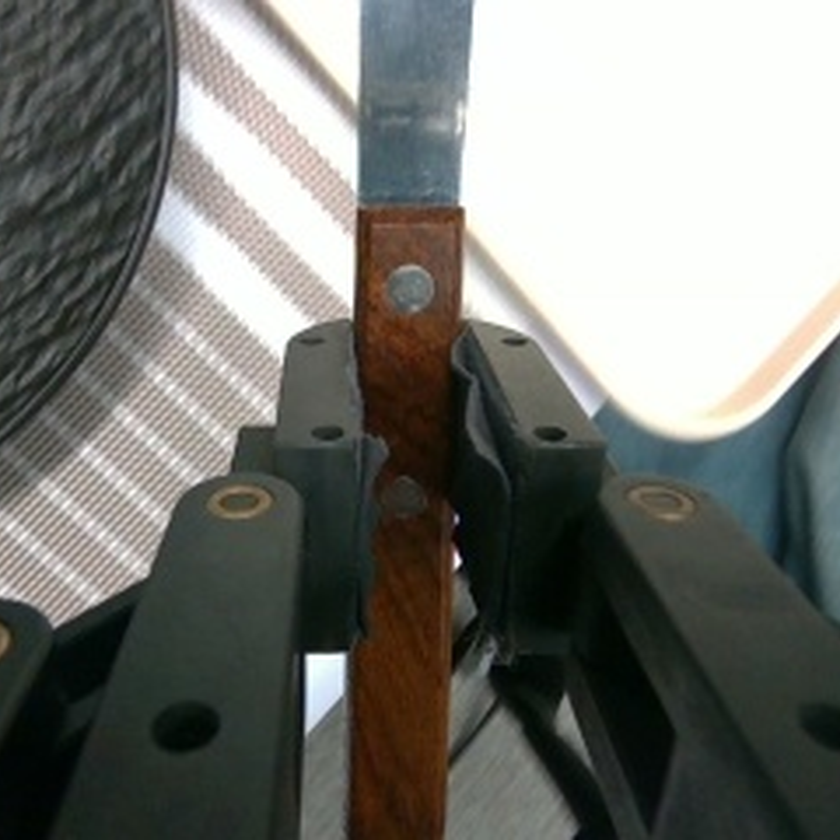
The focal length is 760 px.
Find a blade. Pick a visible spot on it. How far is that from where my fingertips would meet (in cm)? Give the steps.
Where the fingertips would meet: pixel (421, 434), depth ≈ 11.2 cm
Blade: pixel (411, 148), depth ≈ 9.4 cm
Forward = object depth − fingertip depth = 9.4 − 11.2 = -1.8 cm
Right of the fingertips ≈ -0.3 cm
Down from the fingertips ≈ -3.6 cm
Total distance = √(forward² + right² + down²) = √((-1.8)² + (-0.3)² + (-3.6)²) = 4.0 cm
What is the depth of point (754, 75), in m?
0.212
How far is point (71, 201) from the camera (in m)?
0.169
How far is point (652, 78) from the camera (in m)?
0.206
